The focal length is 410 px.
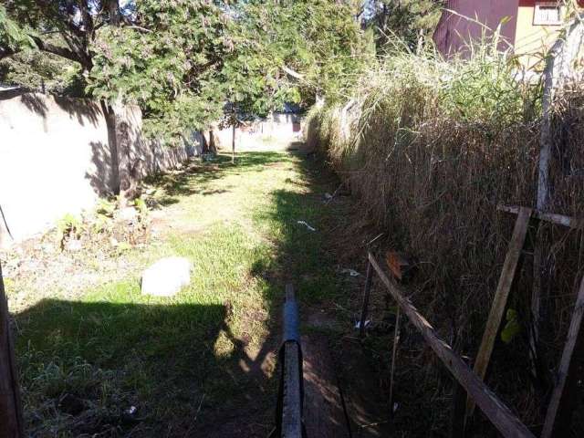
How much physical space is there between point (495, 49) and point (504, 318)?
1.98m

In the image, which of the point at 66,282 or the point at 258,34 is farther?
the point at 258,34

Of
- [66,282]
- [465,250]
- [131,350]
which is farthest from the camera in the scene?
[66,282]

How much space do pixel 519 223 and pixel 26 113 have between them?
667cm

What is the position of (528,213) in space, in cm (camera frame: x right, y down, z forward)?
(115, -2, 197)

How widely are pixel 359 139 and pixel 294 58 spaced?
4.27 meters

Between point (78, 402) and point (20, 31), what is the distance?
5285 millimetres

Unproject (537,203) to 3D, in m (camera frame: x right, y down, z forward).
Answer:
(1.21, -0.08, 2.00)

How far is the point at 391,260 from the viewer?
12.1 ft

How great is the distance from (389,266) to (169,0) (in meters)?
4.74

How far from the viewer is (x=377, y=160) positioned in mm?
5121

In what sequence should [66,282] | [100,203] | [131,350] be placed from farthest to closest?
[100,203] > [66,282] > [131,350]

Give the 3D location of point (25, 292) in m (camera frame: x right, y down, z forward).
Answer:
(-2.93, 0.81, 4.45)

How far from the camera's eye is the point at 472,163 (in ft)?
8.34

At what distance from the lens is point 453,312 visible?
2703 mm

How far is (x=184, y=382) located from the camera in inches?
121

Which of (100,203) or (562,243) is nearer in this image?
(562,243)

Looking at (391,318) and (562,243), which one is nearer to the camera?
(562,243)

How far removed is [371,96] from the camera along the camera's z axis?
5211mm

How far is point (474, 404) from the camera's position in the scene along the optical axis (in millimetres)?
2139

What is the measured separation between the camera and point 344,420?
8.08 feet

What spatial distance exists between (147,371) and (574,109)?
10.6 feet

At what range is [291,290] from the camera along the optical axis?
6.07 ft
